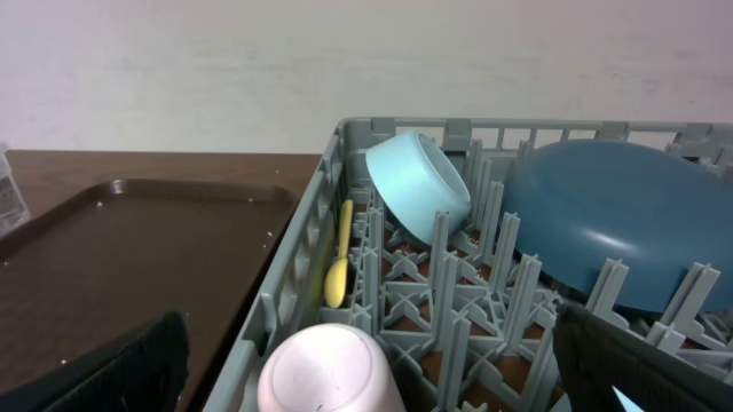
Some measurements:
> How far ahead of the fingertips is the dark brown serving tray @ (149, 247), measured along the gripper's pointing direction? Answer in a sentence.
The axial distance from the jaws to the dark brown serving tray @ (149, 247) is 276 mm.
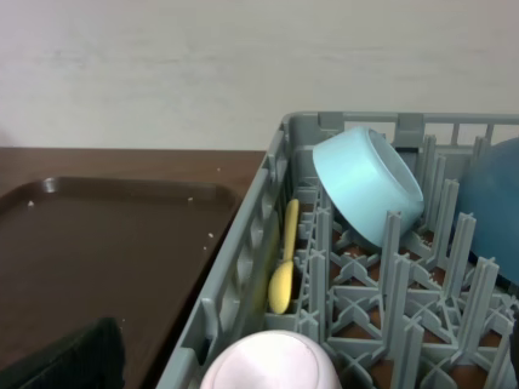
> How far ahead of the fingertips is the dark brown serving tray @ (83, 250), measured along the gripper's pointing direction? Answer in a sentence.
The axial distance from the jaws to the dark brown serving tray @ (83, 250) is 275 mm.
